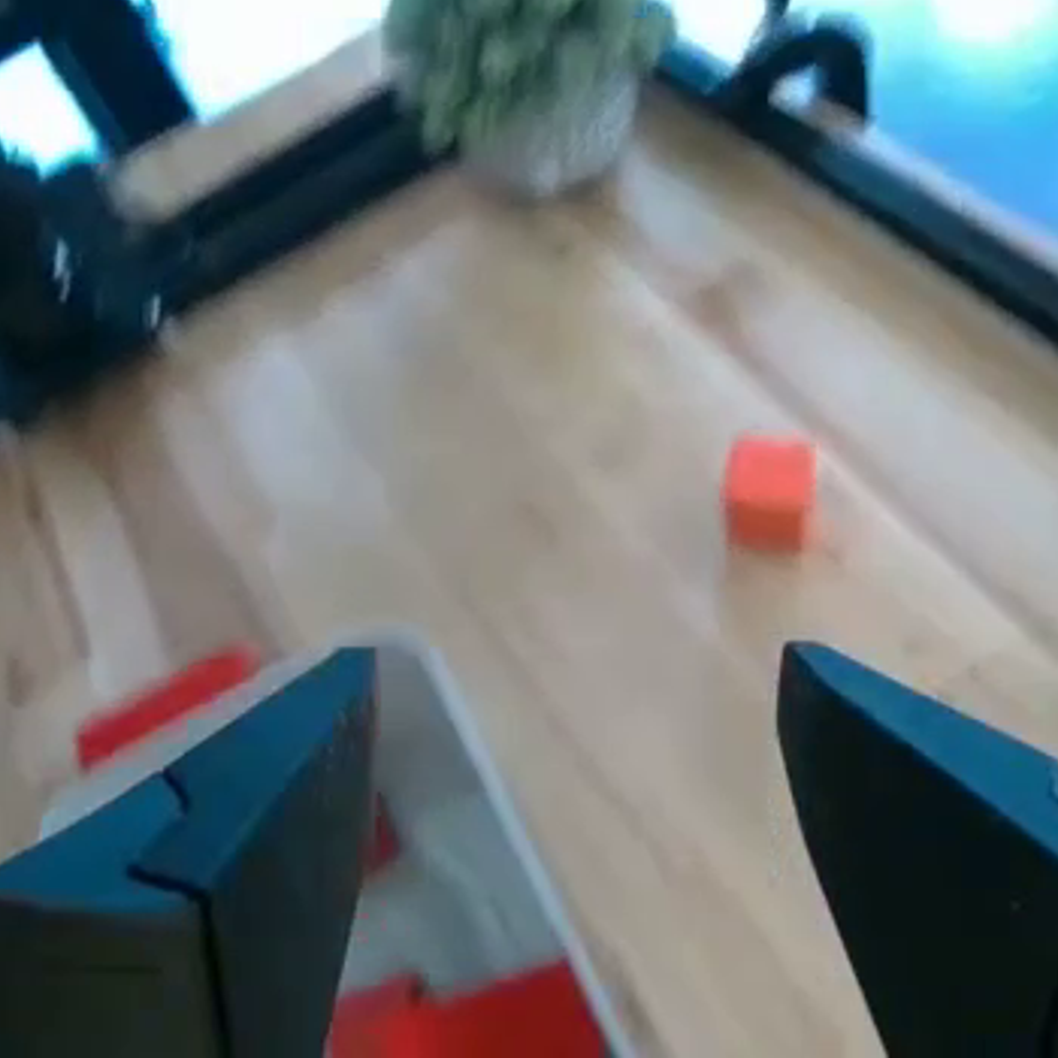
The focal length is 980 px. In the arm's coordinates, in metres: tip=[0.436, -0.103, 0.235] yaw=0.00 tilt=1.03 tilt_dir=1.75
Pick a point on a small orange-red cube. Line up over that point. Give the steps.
Small orange-red cube: at (769, 464)
Spot straight below the gripper: (758, 1040)
Offset right in the picture ≈ 0.035 m
Offset up in the picture ≈ 0.186 m
Picture right, in the arm's axes = (cos(yaw), sin(yaw)) = (cos(0.00), sin(0.00)) = (1.000, 0.000)
Picture up, in the arm's axes = (-sin(yaw), cos(yaw)) = (0.000, 1.000)
Move = offset right × picture right + offset up × picture up = 0.035 × (1.000, 0.000) + 0.186 × (0.000, 1.000) = (0.035, 0.186) m
New position = tip + move = (0.436, -0.103) + (0.035, 0.186) = (0.471, 0.083) m
Length of the move = √(0.035² + 0.186²) = 0.189 m
Lined up to begin with (within 0.02 m)? 0.189 ≥ 0.02, so no
